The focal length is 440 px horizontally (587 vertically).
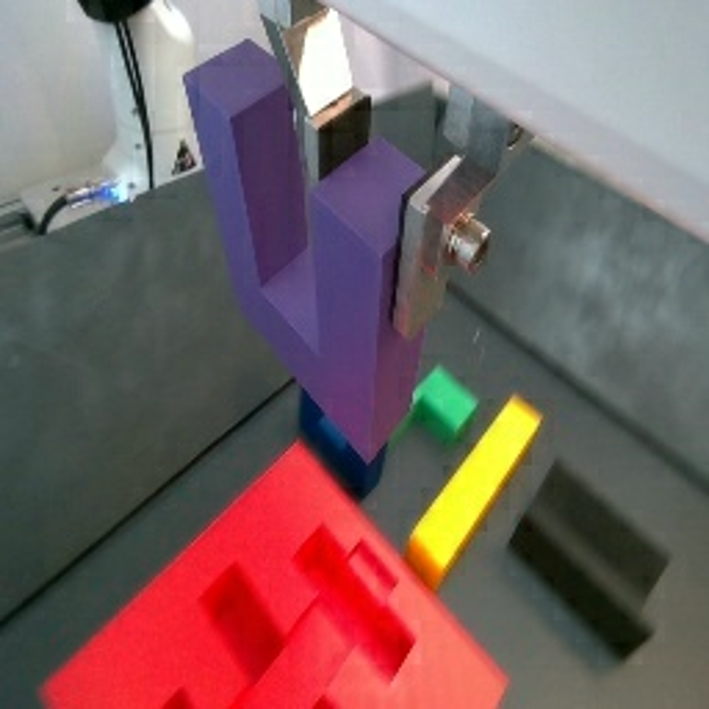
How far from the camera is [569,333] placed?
0.59 metres

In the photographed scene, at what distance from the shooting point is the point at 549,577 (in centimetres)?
41.4

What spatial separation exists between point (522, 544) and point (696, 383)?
29.5 centimetres

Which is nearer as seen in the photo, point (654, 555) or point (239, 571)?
point (239, 571)

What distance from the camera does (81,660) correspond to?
0.29m

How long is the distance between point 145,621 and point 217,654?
57 millimetres

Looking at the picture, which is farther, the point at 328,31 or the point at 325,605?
the point at 325,605

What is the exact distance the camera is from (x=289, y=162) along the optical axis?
0.18 metres

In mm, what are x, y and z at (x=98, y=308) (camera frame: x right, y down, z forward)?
(-231, -34, 401)

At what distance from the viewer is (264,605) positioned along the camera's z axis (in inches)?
13.01

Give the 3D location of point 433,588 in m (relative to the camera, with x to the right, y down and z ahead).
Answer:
(0.081, 0.160, 0.399)

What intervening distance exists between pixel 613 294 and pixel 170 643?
0.59 meters

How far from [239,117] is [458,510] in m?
0.35

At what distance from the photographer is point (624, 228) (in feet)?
1.90

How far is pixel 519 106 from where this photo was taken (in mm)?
70

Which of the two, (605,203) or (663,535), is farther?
(605,203)

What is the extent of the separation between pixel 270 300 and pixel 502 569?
13.60 inches

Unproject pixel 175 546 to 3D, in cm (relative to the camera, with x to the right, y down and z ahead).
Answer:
(-16.0, 13.3, 40.4)

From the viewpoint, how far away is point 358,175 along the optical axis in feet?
0.44

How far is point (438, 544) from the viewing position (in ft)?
1.29

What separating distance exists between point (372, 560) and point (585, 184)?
19.84 inches

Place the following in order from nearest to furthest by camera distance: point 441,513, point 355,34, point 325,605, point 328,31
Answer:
point 328,31 < point 325,605 < point 441,513 < point 355,34

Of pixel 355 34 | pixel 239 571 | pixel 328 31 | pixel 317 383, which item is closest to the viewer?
pixel 328 31
